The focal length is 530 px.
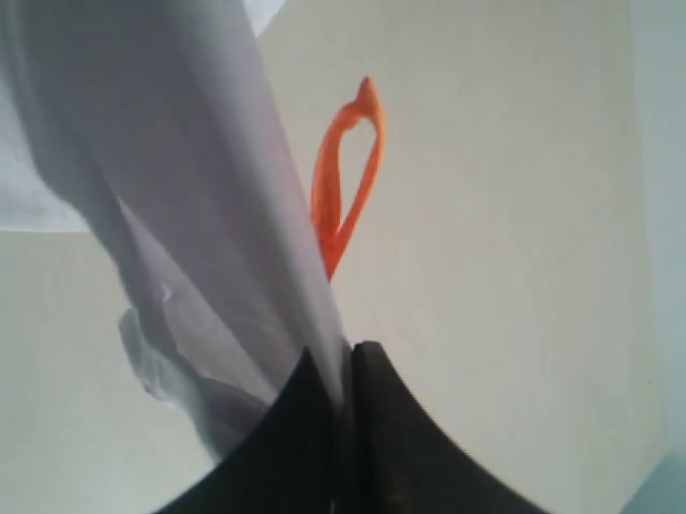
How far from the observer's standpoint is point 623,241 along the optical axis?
0.447 m

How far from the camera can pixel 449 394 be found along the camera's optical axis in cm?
35.1

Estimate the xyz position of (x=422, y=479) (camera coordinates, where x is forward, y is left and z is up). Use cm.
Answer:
(6.8, -1.0, -3.1)

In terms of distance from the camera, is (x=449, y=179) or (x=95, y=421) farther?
(x=449, y=179)

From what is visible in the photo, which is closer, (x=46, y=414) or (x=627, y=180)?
(x=46, y=414)

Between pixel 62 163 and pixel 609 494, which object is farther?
pixel 609 494

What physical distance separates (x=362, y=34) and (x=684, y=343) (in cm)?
42.4

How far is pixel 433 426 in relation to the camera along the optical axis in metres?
0.083

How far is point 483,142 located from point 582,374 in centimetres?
23.2

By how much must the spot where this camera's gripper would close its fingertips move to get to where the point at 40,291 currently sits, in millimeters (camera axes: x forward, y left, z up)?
(85, 117, 12)

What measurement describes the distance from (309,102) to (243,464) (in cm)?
20.9

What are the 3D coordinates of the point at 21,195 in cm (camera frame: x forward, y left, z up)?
(19.6, 11.7, 1.5)

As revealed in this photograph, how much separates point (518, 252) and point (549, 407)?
140mm

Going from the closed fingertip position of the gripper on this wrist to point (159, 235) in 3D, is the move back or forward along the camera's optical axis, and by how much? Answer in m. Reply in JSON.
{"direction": "forward", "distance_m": 0.091}

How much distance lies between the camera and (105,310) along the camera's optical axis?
22.0 centimetres

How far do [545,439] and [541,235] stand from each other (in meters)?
0.169

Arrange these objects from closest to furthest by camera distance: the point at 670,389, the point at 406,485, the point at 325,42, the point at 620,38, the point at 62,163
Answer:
the point at 406,485
the point at 62,163
the point at 325,42
the point at 620,38
the point at 670,389

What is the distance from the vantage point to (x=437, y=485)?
0.218ft

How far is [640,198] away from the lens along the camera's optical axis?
1.477 feet

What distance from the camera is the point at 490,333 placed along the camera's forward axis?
36.6 centimetres

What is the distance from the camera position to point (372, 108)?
279 millimetres

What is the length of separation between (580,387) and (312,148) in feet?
1.075

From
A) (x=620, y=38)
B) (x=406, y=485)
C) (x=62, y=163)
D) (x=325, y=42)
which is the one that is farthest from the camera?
(x=620, y=38)

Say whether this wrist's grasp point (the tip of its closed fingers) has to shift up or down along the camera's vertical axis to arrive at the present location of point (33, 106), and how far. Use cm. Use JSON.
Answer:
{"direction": "up", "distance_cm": 7.9}

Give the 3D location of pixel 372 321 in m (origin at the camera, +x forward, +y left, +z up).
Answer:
(0.303, -0.018, -0.050)

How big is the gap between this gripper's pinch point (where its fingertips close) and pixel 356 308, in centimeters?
17.5

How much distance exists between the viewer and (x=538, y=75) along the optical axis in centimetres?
35.2
